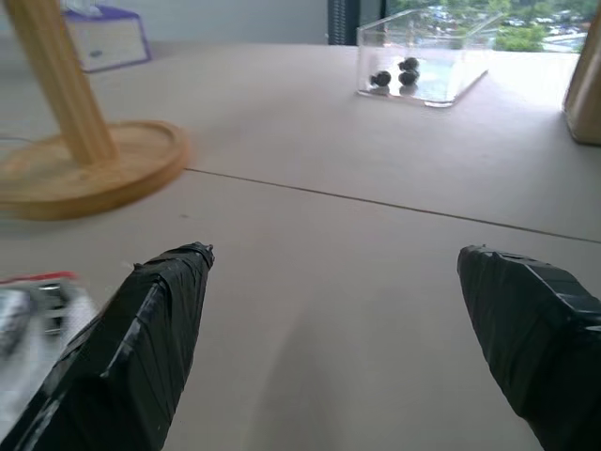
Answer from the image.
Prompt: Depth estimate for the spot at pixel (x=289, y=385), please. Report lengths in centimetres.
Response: The depth is 12.9 centimetres.

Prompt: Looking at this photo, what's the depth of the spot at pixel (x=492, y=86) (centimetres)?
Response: Maybe 39.5 centimetres.

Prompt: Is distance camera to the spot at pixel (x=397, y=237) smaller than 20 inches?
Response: yes

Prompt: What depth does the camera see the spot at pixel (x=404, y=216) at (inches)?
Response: 8.5 inches, roughly.

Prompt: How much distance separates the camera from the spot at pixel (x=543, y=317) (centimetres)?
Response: Roughly 6.5 centimetres from the viewpoint.

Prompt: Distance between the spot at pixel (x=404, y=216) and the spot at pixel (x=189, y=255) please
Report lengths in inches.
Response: I'd say 6.1 inches.

